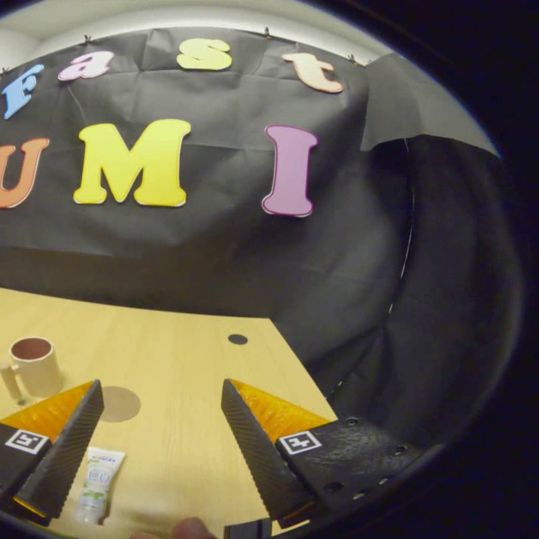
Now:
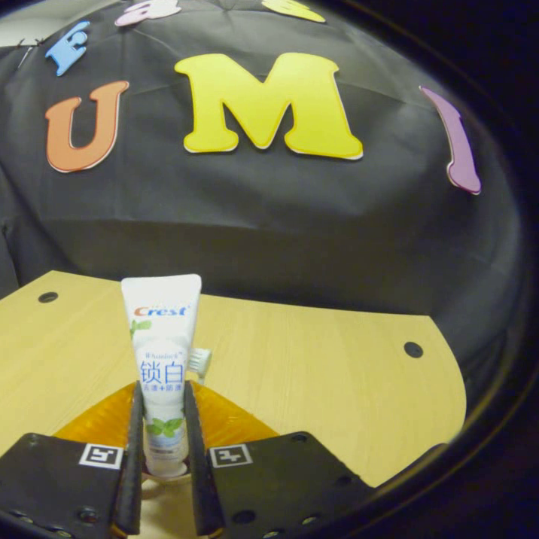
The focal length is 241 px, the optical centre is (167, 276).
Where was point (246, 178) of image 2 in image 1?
[108, 222]
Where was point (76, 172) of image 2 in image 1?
[2, 208]
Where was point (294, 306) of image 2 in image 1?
[142, 308]
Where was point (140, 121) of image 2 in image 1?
[48, 178]
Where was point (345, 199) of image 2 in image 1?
[172, 233]
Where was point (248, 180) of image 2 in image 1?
[106, 223]
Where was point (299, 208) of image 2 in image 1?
[139, 241]
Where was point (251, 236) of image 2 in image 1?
[108, 260]
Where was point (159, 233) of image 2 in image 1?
[52, 257]
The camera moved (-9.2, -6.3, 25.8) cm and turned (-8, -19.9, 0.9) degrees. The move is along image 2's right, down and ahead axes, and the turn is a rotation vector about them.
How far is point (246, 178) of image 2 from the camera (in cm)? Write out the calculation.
In image 1: (108, 222)
Lens distortion: too large to triangulate
Depth ~ 38.7 cm
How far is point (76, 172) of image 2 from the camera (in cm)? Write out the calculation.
In image 1: (2, 208)
Lens distortion: too large to triangulate
Depth ~ 52.1 cm
